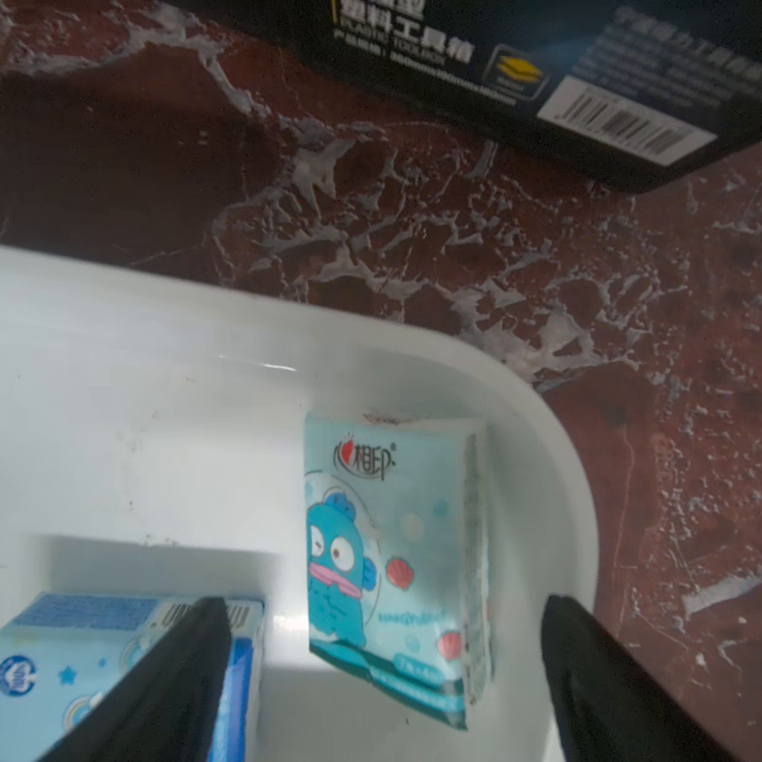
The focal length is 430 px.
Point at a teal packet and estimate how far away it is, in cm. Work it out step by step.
Location: (396, 498)
Edge pixels: (395, 422), (401, 701)
Apparent size = sqrt((401 - 395)**2 + (701 - 422)**2) = 279 px
True size ~ 7.1 cm
Distance = focal length * true size / apparent size = 430 * 7.1 / 279 = 10.9 cm
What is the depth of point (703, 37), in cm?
8.4
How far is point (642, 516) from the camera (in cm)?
16.6
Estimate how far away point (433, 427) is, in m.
0.111
